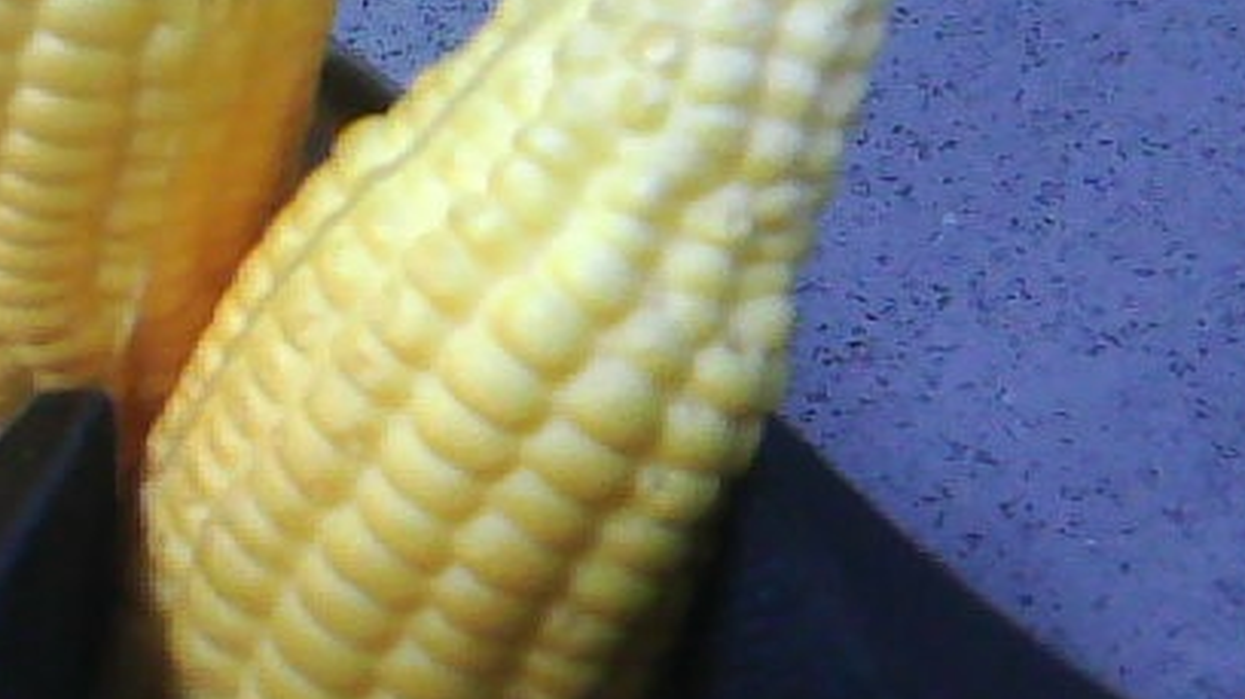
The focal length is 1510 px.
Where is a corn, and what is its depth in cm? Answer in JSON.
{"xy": [477, 392], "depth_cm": 9.3}
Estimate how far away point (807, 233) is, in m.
0.097
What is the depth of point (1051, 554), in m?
0.278
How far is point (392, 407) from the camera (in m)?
0.095
